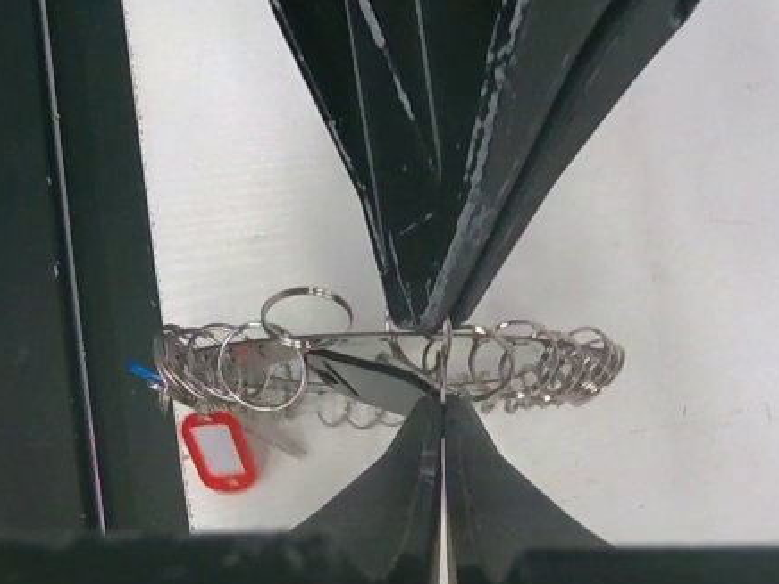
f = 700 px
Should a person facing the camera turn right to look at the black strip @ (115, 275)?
Yes
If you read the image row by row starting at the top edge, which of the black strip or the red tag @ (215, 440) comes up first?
The black strip
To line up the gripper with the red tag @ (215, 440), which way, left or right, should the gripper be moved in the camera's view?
Left
